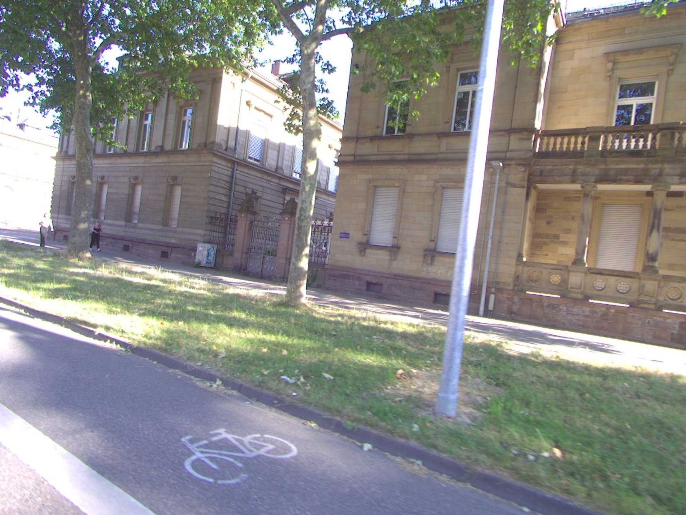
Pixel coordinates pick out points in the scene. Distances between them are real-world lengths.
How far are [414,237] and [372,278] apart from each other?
82.1 inches

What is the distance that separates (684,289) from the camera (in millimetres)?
10432

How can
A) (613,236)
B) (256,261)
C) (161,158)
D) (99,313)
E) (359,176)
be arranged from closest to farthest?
(99,313), (613,236), (359,176), (256,261), (161,158)

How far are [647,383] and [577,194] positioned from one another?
8.75 metres

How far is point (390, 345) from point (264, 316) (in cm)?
295

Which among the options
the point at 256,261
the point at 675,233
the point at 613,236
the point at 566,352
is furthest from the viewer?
the point at 256,261

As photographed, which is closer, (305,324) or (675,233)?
(305,324)

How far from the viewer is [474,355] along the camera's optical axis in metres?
6.65

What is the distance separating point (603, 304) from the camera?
448 inches

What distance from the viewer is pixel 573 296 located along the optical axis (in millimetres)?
11677

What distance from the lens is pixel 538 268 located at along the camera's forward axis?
40.4 feet

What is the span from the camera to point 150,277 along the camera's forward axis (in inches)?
520

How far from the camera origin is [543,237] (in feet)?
45.8

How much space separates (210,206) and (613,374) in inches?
709

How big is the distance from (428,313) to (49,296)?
8.99 meters

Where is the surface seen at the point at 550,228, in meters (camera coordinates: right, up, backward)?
(6.88, 0.91, -13.88)

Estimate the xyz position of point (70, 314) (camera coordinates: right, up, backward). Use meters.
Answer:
(-4.50, -0.92, -7.11)

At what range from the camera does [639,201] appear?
12.6 metres

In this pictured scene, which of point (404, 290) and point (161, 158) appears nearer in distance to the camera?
point (404, 290)

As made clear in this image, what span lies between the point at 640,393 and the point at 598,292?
667 centimetres

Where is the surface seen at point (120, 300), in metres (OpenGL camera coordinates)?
(-4.51, -0.84, -8.67)

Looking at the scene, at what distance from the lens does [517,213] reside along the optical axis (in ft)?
41.4

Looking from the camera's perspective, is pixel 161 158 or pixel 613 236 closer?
pixel 613 236
